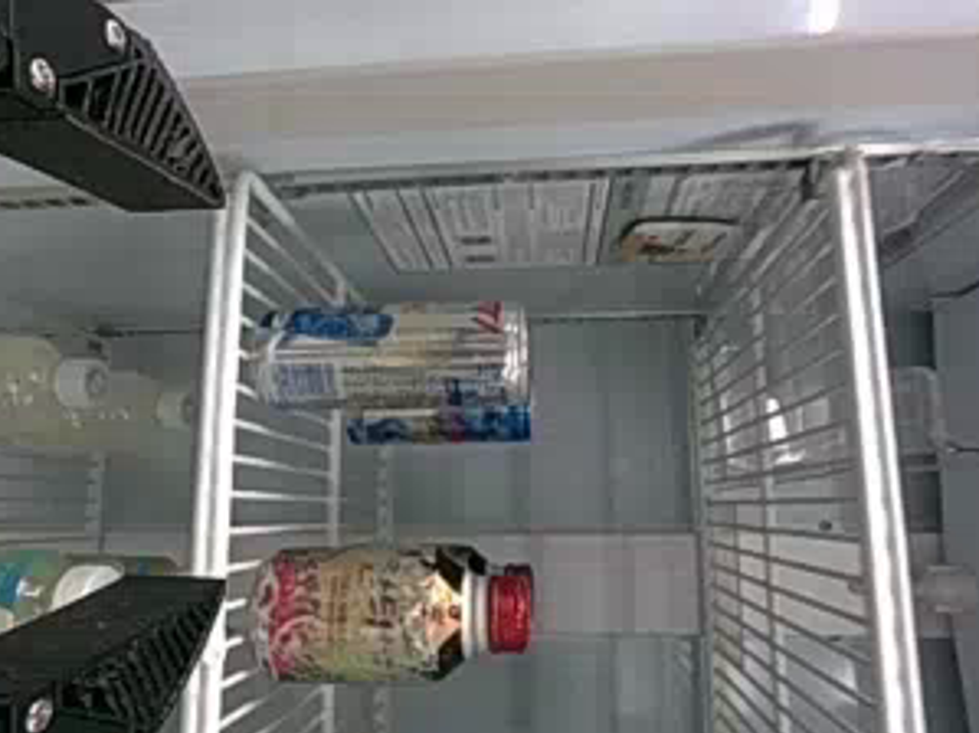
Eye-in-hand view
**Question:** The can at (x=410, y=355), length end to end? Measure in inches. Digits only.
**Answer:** 5

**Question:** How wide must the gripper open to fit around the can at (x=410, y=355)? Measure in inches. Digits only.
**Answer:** 2

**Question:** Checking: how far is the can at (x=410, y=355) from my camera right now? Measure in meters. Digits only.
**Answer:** 0.34

